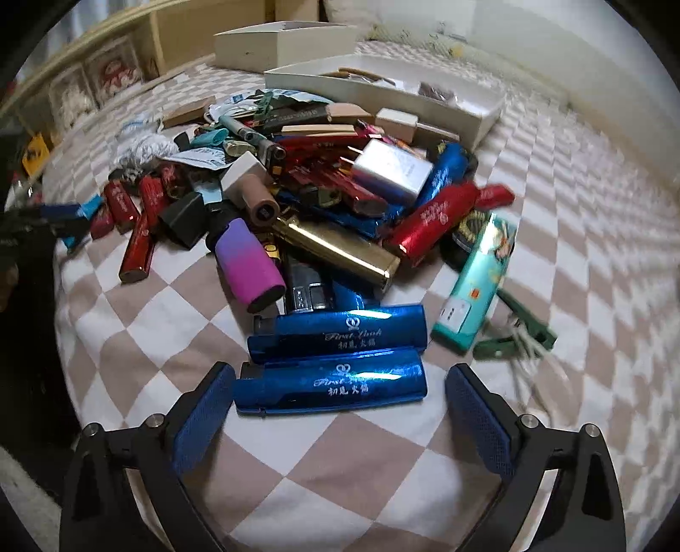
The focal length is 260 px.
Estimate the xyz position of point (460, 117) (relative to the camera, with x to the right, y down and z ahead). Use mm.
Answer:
(114, -169, 193)

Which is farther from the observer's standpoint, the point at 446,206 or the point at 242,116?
the point at 242,116

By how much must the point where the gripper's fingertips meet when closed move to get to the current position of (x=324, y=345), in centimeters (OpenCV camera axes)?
(-0.9, -1.4, -1.9)

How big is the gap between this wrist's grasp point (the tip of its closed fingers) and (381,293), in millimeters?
41

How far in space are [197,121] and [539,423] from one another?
44.8 cm

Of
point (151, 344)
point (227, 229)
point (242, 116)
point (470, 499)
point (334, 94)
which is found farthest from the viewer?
point (334, 94)

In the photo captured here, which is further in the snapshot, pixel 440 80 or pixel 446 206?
pixel 440 80

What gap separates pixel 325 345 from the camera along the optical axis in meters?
0.110

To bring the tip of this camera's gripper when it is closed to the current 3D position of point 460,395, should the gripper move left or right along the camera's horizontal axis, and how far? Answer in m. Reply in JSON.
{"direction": "right", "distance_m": 0.047}

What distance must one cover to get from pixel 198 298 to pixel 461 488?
157 mm

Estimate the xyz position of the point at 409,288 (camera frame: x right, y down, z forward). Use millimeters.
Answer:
(36, -2, 138)

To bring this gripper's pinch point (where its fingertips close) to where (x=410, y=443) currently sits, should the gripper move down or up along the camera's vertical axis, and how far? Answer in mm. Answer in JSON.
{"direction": "down", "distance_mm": 25}

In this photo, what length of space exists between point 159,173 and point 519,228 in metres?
0.310

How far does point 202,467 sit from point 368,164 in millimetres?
187

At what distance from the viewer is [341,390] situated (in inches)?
3.88

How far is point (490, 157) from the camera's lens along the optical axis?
0.231m

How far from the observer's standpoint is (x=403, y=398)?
100 millimetres

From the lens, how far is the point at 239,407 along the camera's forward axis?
94 mm

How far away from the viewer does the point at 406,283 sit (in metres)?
0.140

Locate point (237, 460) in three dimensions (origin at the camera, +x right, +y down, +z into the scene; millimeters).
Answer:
(-42, 68, 84)

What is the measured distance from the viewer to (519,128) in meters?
0.311

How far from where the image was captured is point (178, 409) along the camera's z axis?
7.0cm

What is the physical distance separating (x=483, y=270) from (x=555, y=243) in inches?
4.53

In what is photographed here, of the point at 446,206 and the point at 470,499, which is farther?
the point at 446,206

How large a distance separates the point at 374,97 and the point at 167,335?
0.288m

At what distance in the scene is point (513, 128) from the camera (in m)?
0.306

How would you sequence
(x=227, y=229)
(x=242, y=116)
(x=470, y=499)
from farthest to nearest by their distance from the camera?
(x=242, y=116) > (x=227, y=229) > (x=470, y=499)
